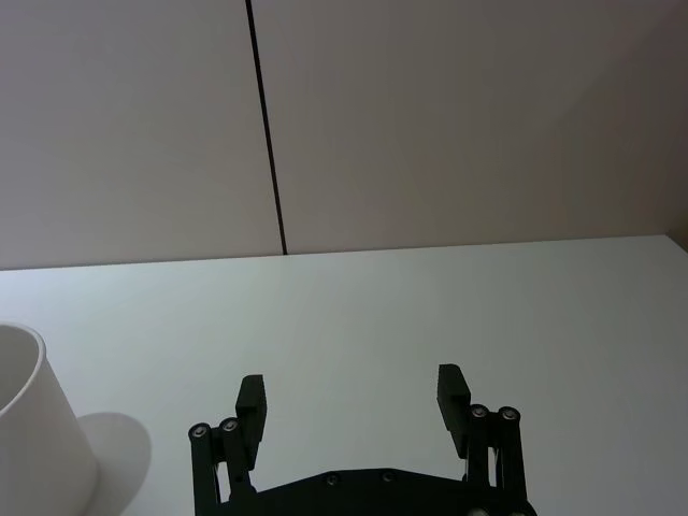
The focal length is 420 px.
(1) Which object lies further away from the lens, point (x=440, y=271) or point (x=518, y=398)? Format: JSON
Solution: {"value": "point (x=440, y=271)"}
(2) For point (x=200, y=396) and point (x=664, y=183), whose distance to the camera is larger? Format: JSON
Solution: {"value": "point (x=664, y=183)"}
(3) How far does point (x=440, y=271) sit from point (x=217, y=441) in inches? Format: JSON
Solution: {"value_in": 14.1}
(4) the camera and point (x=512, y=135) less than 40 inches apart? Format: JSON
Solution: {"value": true}
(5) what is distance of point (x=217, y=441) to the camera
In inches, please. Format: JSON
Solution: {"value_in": 5.4}
